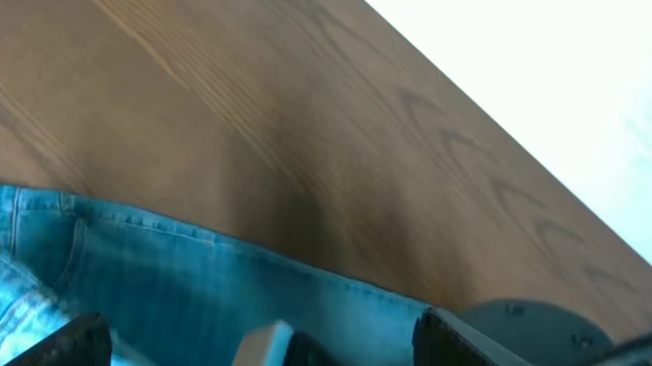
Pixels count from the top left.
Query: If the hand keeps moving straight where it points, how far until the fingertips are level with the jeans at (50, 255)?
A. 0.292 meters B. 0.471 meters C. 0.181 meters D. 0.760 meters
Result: A
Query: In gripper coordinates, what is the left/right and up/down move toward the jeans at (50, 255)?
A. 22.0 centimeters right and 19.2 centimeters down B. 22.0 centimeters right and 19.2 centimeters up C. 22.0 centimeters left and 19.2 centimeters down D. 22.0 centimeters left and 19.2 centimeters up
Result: C
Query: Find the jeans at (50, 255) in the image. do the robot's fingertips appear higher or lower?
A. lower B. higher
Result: A
